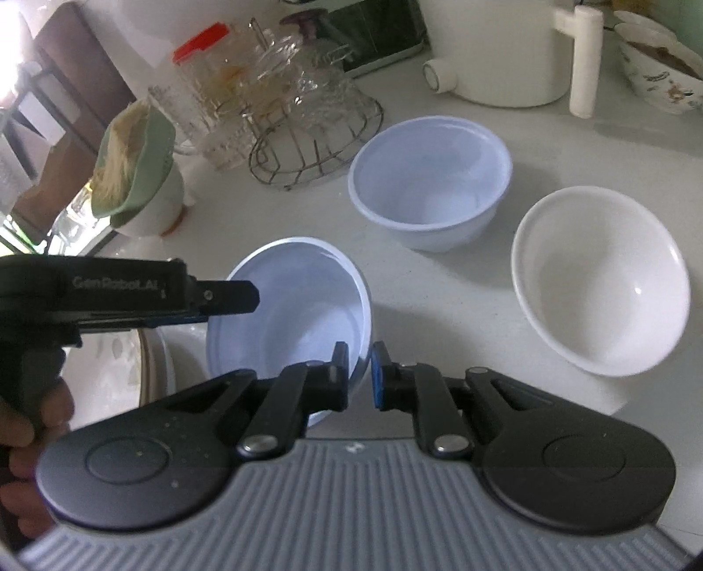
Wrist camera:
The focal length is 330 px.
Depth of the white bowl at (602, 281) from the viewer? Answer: Approx. 175 millimeters.
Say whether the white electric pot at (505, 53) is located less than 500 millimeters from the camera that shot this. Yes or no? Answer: Yes.
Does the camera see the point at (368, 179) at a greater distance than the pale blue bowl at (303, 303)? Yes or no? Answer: Yes.
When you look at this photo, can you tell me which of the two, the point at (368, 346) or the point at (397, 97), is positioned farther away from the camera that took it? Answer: The point at (397, 97).
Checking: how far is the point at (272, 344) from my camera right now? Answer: Approx. 187 millimeters.
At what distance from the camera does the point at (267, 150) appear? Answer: Approx. 367 millimeters.
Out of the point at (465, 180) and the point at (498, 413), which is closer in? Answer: The point at (498, 413).
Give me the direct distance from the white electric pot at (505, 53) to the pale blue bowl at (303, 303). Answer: Approx. 276 millimeters.
